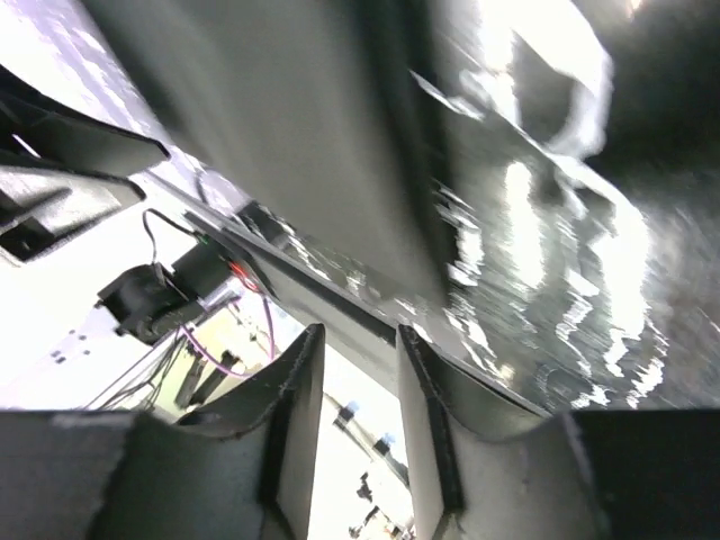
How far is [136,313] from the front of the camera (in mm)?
483

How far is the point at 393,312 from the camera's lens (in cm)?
27.2

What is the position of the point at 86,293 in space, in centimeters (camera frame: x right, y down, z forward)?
(-49.2, 3.2, 77.1)

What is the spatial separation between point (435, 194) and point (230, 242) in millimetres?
402

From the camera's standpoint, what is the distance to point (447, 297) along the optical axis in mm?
201

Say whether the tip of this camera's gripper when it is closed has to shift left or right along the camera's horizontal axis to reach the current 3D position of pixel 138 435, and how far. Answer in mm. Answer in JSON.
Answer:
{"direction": "left", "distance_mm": 16}

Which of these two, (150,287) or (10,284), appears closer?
(150,287)

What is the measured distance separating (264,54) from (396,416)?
17.16 inches

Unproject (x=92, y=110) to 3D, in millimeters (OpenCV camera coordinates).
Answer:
(-382, -231, 613)

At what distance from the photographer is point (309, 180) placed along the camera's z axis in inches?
8.72

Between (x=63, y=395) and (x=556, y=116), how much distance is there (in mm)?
545

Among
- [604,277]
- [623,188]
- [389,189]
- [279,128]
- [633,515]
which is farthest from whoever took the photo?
[279,128]

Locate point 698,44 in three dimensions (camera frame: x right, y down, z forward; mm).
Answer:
(53, -37, 69)

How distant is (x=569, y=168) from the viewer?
0.103 m

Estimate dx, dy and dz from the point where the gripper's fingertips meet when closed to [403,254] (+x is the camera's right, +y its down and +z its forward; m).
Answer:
(0.020, -0.029, 0.054)

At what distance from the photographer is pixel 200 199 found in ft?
1.569

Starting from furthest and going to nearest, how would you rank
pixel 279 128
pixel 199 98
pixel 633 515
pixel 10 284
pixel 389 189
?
1. pixel 10 284
2. pixel 199 98
3. pixel 279 128
4. pixel 389 189
5. pixel 633 515

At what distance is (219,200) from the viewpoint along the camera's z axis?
413mm

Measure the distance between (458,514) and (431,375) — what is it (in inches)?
1.37

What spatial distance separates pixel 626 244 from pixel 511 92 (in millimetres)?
46

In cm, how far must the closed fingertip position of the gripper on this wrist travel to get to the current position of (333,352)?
38.7

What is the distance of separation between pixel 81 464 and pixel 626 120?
0.100m

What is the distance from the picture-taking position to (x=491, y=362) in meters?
0.214

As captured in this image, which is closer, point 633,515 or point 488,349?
point 633,515

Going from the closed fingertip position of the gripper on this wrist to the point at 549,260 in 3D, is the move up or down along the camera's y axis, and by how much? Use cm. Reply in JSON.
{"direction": "up", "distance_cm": 2.4}

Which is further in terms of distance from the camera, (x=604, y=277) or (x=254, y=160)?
(x=254, y=160)

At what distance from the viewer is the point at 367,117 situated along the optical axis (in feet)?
0.485
